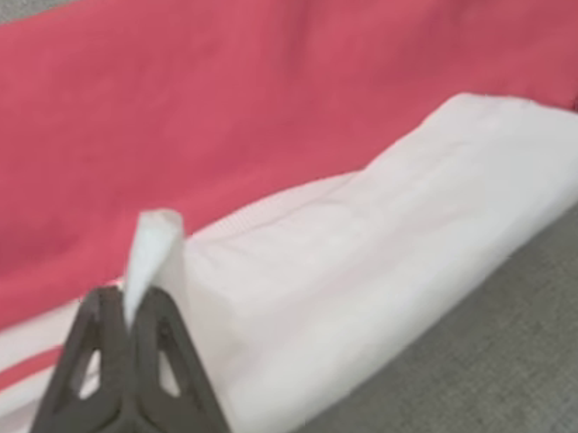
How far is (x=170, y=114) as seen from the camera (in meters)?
0.175

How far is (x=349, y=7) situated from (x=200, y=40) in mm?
46

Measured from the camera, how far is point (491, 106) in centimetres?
18.3

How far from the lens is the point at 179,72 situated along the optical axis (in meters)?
0.181

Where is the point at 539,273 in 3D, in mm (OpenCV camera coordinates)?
(63, 15, 197)

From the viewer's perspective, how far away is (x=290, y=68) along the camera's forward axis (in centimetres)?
19.2

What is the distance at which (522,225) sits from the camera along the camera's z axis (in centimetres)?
15.5

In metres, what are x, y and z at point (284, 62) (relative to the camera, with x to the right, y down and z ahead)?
(-0.002, -0.041, 0.192)

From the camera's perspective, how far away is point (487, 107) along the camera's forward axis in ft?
0.600

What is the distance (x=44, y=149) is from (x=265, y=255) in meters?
0.059

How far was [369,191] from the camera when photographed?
0.533 ft

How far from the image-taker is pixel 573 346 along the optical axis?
18.8 centimetres

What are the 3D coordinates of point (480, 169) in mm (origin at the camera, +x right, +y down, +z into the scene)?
(40, -10, 165)

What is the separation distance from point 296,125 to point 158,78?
0.124 ft

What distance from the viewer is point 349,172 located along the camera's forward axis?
17.9 cm
